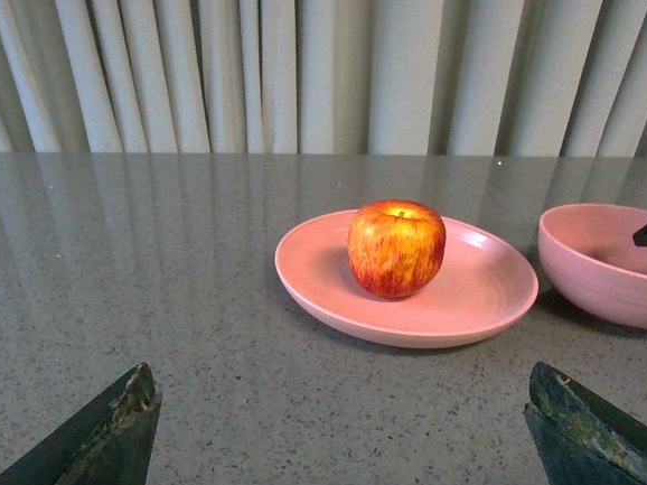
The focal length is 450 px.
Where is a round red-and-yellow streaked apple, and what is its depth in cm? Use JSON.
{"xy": [397, 235], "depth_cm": 29.3}
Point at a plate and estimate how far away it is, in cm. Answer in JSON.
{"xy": [485, 286], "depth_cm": 34.3}
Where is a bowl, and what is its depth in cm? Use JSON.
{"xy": [591, 260], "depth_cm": 26.9}
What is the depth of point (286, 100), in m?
0.674
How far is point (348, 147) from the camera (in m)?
0.740
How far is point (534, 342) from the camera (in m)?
0.294
